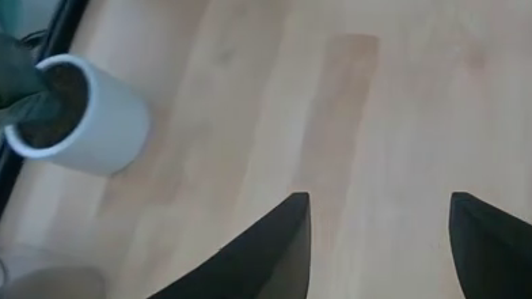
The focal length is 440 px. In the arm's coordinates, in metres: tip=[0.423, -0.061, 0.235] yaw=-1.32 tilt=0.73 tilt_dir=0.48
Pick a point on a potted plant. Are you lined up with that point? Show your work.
Potted plant: at (45, 113)
Spot straight below the gripper: (414, 265)
Gap right in the image ≈ -0.286 m
Gap up in the image ≈ 0.119 m
Image right, in the arm's axes = (cos(yaw), sin(yaw)) = (cos(-1.32), sin(-1.32)) = (0.248, -0.969)
Image up, in the arm's axes = (-sin(yaw), cos(yaw)) = (0.969, 0.248)
Move = gap right × image right + gap up × image up = -0.286 × (0.248, -0.969) + 0.119 × (0.969, 0.248) = (0.044, 0.307) m
Goal = tip + move = (0.423, -0.061) + (0.044, 0.307) = (0.467, 0.246) m
Length of the move = √(0.044² + 0.307²) = 0.310 m
Lined up (within 0.02 m)? 0.310 ≥ 0.02, so no
